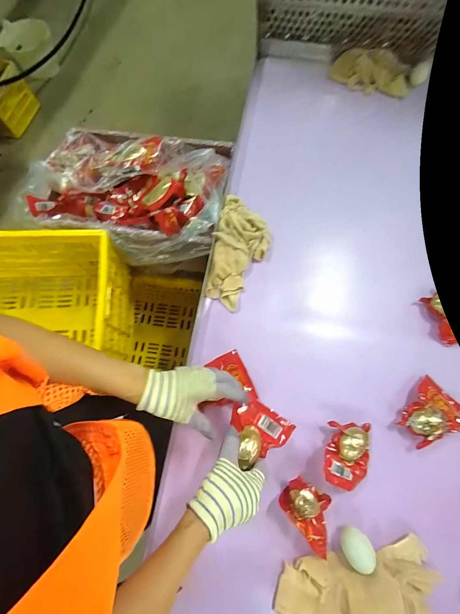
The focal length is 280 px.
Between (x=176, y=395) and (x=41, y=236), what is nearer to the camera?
(x=176, y=395)

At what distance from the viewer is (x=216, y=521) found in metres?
0.33

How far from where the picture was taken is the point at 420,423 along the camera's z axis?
18.42 inches

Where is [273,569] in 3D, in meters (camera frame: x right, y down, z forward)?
(0.069, 0.416, 0.437)

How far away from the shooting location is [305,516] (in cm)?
43.3

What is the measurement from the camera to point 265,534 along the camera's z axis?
1.526 feet

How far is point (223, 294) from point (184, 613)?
50.9 centimetres

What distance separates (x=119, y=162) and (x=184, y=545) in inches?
28.31

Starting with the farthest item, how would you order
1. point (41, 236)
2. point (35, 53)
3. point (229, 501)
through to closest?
point (35, 53), point (41, 236), point (229, 501)

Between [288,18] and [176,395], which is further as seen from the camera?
[288,18]

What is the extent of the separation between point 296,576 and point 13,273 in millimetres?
954

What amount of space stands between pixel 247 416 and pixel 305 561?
0.789ft

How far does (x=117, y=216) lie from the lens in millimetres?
659

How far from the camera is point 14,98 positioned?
131.7 cm

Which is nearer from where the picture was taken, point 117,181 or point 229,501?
point 229,501

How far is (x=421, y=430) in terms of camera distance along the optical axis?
46.6 centimetres

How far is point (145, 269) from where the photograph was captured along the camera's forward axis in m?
0.79

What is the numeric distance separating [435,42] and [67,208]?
1028 mm

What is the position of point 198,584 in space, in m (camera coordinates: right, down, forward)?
(-0.049, 0.435, 0.433)

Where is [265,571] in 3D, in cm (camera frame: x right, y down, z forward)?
(5.7, 41.9, 43.8)

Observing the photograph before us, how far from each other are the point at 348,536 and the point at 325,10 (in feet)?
3.69

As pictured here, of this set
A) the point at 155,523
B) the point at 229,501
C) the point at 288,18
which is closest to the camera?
the point at 229,501

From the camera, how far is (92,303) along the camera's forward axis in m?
0.81
